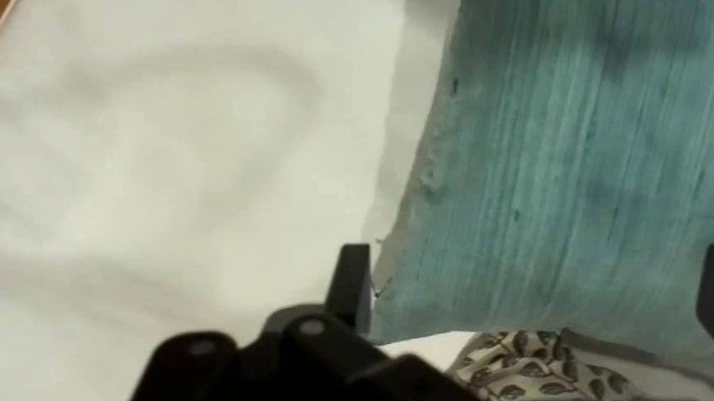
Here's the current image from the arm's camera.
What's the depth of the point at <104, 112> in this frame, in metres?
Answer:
0.422 metres
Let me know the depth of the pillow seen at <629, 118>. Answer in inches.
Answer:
11.3 inches
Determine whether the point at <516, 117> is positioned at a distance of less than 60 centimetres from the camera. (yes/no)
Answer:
yes
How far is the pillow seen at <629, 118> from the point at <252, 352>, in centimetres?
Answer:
23.7 centimetres
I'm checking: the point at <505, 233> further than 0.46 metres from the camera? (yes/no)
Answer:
no
